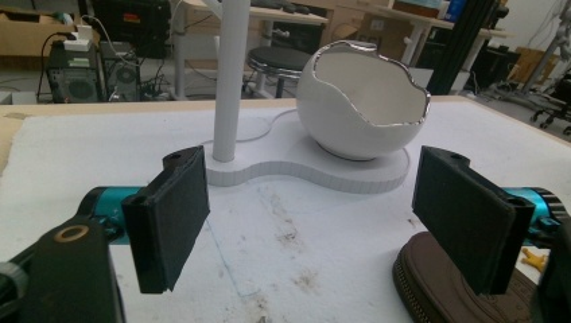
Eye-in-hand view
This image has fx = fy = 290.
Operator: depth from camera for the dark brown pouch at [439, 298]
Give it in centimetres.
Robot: 16.9 cm
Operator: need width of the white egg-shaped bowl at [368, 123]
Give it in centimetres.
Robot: 12.5 cm
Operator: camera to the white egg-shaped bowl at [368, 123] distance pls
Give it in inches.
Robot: 10.1 in
